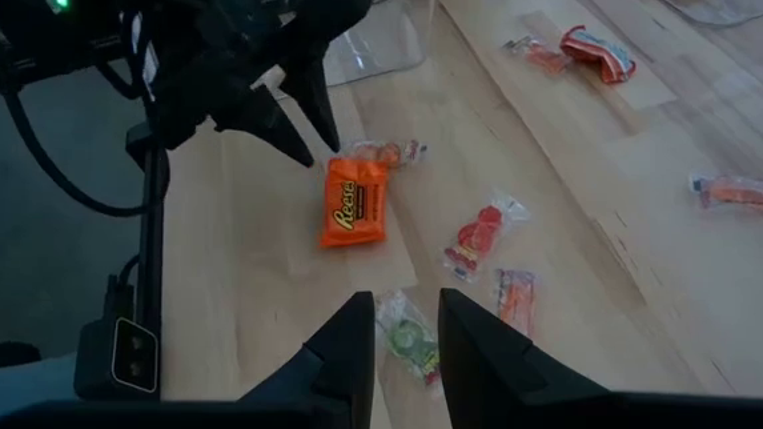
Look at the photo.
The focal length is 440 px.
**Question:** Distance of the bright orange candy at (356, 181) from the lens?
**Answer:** 13.8 inches, roughly.

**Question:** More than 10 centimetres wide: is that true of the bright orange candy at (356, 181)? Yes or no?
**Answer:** no

